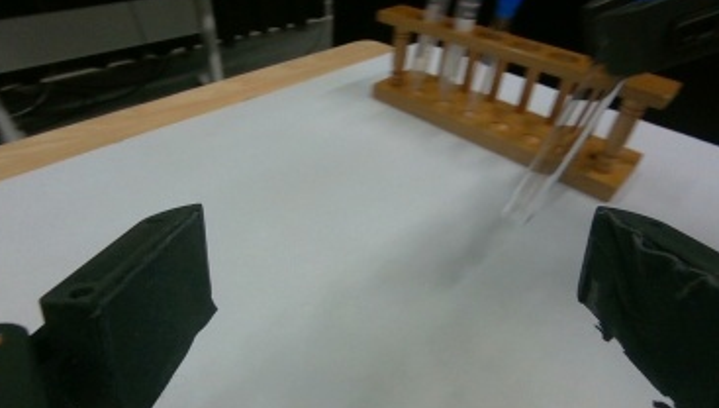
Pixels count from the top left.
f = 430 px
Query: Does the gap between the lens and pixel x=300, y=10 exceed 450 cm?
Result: No
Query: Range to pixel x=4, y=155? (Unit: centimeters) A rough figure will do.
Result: 37 cm
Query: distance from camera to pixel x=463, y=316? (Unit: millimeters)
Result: 236 mm
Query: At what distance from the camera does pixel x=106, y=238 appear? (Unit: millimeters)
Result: 268 mm
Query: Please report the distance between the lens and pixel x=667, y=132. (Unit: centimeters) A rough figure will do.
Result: 41 cm
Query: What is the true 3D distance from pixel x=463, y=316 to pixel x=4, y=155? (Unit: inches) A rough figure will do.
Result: 16 in
